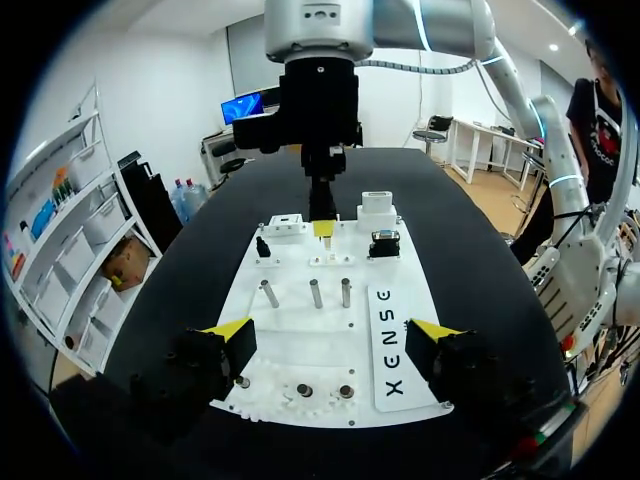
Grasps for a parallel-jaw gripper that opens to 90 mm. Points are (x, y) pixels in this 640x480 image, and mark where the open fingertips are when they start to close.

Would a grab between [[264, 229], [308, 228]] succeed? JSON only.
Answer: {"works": true}

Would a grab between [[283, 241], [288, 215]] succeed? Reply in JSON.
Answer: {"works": true}

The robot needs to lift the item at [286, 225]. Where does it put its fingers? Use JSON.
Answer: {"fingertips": [[266, 225], [309, 227]]}

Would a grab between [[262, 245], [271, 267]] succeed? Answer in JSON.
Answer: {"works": true}

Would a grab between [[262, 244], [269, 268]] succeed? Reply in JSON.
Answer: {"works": true}

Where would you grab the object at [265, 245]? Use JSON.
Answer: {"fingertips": [[248, 258], [283, 254]]}

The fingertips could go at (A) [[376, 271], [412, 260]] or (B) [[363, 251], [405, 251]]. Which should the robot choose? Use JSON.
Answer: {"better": "B", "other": "misses"}

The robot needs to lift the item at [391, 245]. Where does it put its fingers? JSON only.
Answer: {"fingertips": [[366, 256], [401, 247]]}

